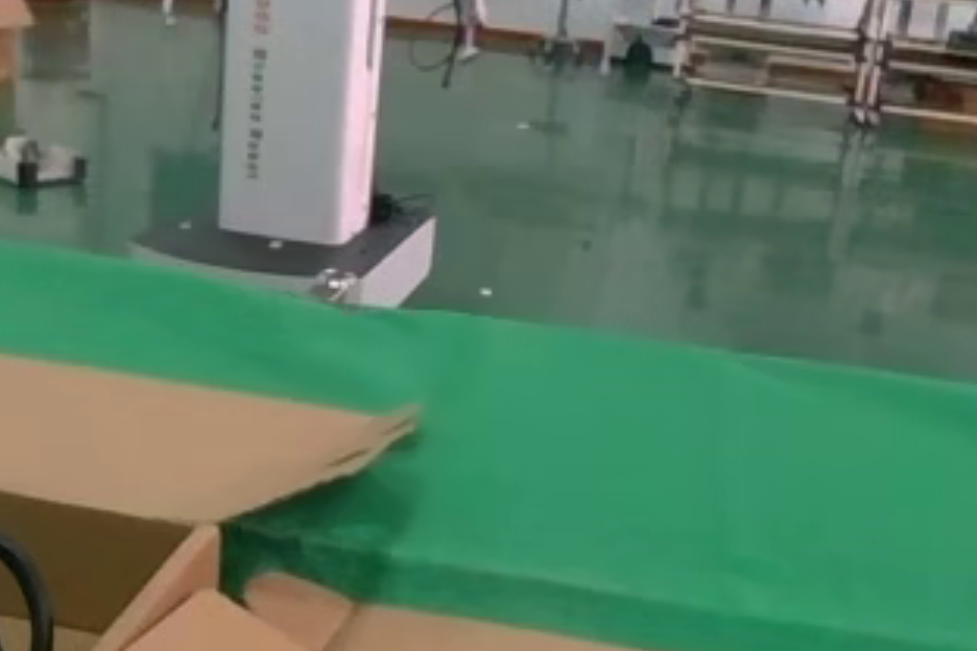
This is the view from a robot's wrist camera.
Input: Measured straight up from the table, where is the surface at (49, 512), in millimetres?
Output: Measured up from the table, the surface at (49, 512) is at 47 mm.
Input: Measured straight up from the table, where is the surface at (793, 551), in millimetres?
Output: The surface at (793, 551) is 0 mm above the table.
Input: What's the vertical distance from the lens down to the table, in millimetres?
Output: The camera is 286 mm above the table.
